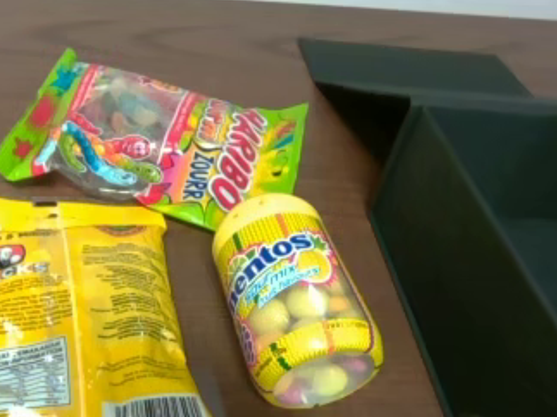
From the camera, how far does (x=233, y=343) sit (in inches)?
10.77

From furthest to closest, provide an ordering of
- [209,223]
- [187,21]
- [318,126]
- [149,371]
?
[187,21] > [318,126] > [209,223] > [149,371]

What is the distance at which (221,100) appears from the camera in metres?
0.408

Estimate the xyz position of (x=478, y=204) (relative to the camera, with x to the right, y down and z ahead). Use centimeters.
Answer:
(8.6, -0.1, 26.3)

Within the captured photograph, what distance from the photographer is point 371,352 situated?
0.227 m

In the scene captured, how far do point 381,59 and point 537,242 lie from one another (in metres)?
0.239

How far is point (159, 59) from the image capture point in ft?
1.543

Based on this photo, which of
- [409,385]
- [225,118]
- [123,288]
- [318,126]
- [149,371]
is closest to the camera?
[149,371]

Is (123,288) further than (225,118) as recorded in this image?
No

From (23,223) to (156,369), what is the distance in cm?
10.5

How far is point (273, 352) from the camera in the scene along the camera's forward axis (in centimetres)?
22.2

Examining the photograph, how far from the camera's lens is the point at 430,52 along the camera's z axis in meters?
0.582

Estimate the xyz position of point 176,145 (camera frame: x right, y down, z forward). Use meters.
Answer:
(-0.065, -0.040, 0.355)

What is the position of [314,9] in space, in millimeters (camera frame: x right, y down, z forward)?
(35, -208, 616)

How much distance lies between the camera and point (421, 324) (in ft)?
0.985

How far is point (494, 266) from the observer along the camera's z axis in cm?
25.0

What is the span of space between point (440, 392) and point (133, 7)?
0.439 meters

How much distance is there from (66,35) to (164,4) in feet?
0.400

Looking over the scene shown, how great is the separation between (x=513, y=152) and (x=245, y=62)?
235mm

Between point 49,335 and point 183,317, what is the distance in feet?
0.260

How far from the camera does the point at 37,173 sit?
31.1cm

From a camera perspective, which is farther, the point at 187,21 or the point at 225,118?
the point at 187,21

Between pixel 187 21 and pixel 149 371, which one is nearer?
pixel 149 371
